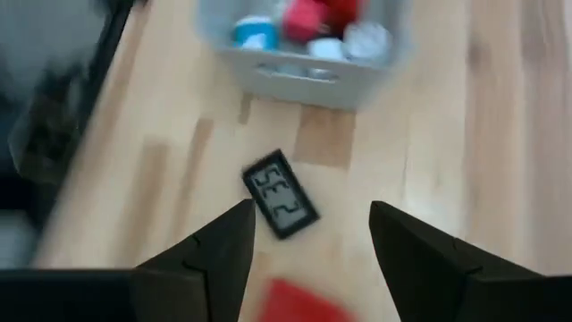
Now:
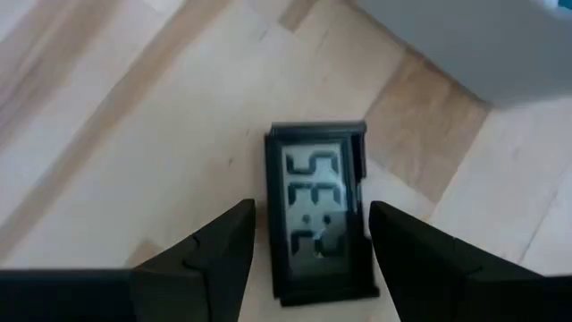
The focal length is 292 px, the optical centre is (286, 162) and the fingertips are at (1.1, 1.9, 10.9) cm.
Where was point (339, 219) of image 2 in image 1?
[290, 194]
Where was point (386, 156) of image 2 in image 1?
[313, 158]
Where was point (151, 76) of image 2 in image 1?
[195, 175]
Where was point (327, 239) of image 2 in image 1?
[289, 205]
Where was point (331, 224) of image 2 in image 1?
[288, 198]
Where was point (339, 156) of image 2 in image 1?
[277, 168]
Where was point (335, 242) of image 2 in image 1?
[293, 205]
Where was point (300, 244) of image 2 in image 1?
[278, 212]
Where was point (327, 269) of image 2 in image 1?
[296, 217]
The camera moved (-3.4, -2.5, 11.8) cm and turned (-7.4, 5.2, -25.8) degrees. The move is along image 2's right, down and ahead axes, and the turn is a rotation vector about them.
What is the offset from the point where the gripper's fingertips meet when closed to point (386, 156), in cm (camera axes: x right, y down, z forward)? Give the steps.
In image 1: (313, 158)
Lens distortion: small
Without the rotation = (313, 158) rotated by (7.4, -5.2, 25.8) degrees = (295, 128)
Shift in x = 295 - 386 = -91 px
Pixels from centre = 295 - 286 = 9 px
Depth = (focal length · move right - pixels from centre · move ahead) / shift = (292 · (-3.4) - 9 · 11.8) / (-91) = (-992.8 - 106.2) / (-91) = -1099 / (-91) = 12.1 cm
Right of the camera = (x - centre x) · depth / focal length = (386 - 286) · 12.1 / 292 = 4.1 cm
Down from the camera = (y - centre y) · depth / focal length = (156 - 162) · 12.1 / 292 = -0.2 cm
From the fingertips = (right, down, depth) - fingertips = (4.1, -0.2, 12.1) - (1.1, 1.9, 10.9) = (3.0, -2.1, 1.2) cm
If I closed now, would that point be between the fingertips? no
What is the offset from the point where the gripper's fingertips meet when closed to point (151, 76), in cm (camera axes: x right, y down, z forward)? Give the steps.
In image 1: (195, 175)
Lens distortion: small
Without the rotation = (195, 175) rotated by (7.4, -5.2, 25.8) degrees = (177, 89)
Shift in x = 177 - 151 = 26 px
Pixels from centre = 177 - 286 = -109 px
Depth = (focal length · move right - pixels from centre · move ahead) / shift = (292 · (-3.4) - (-109) · 11.8) / 26 = (-992.8 - (-1286.2)) / 26 = 293.4 / 26 = 11.3 cm
Right of the camera = (x - centre x) · depth / focal length = (151 - 286) · 11.3 / 292 = -5.2 cm
Down from the camera = (y - centre y) · depth / focal length = (76 - 162) · 11.3 / 292 = -3.3 cm
From the fingertips = (right, down, depth) - fingertips = (-5.2, -3.3, 11.3) - (1.1, 1.9, 10.9) = (-6.3, -5.2, 0.4) cm
If I closed now, would that point be between the fingertips? no
